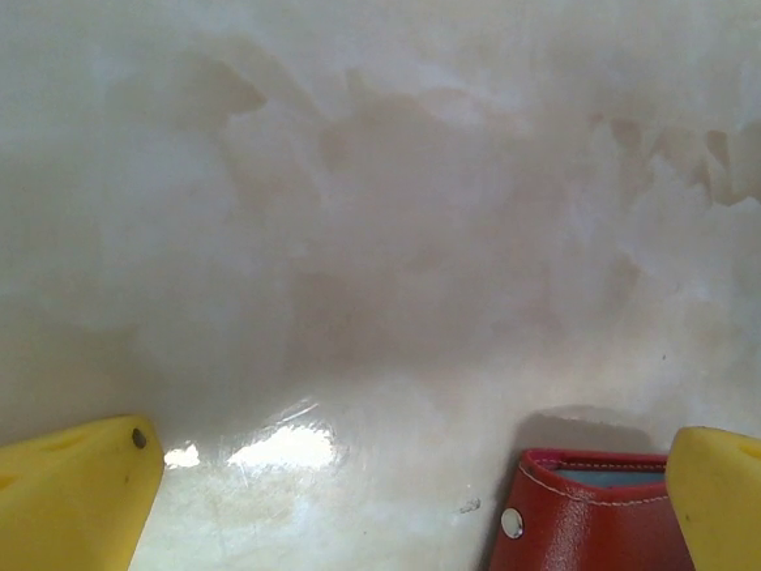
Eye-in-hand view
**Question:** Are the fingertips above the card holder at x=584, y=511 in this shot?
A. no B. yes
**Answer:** B. yes

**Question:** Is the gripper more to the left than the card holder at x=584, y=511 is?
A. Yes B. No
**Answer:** A. Yes

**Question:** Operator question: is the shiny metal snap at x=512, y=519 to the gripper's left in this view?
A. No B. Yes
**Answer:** A. No

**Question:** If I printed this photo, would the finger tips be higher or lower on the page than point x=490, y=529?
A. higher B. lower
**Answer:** A. higher

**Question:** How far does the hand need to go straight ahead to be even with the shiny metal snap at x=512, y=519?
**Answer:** 16 millimeters

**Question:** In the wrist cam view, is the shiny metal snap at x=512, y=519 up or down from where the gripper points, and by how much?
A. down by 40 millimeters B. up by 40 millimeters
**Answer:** A. down by 40 millimeters

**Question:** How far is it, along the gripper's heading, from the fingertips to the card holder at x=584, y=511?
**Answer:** 13 millimeters

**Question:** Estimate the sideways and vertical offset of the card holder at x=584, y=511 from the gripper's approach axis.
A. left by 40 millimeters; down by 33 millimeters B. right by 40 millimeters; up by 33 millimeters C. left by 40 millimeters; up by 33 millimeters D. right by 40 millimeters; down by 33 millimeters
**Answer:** D. right by 40 millimeters; down by 33 millimeters

